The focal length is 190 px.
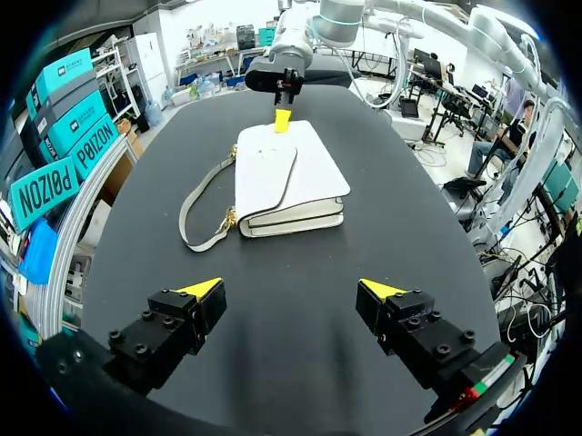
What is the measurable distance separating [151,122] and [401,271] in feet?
13.185

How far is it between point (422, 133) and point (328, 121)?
172.0 cm

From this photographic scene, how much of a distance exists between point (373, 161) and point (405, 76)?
1898 millimetres

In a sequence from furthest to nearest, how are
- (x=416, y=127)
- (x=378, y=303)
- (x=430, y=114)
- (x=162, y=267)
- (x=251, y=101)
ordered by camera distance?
(x=430, y=114), (x=416, y=127), (x=251, y=101), (x=162, y=267), (x=378, y=303)

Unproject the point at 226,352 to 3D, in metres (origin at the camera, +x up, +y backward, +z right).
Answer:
(-0.148, -0.162, -0.069)

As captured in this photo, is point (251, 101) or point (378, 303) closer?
point (378, 303)

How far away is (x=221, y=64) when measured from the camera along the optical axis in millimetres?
3193

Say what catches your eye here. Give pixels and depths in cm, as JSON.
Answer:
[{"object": "bag", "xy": [286, 177], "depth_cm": 23.6}]

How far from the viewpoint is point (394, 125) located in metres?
1.436

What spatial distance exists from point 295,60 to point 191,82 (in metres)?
4.668

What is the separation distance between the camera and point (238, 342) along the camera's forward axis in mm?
170

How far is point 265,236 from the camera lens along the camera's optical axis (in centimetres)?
24.9

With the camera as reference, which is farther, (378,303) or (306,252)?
(306,252)

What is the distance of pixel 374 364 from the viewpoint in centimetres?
14.6

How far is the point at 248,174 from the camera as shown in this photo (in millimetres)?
250

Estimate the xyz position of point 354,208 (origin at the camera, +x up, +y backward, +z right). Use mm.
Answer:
(12, -272, 93)

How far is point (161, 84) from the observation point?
9.068 ft

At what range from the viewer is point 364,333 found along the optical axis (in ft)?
0.557
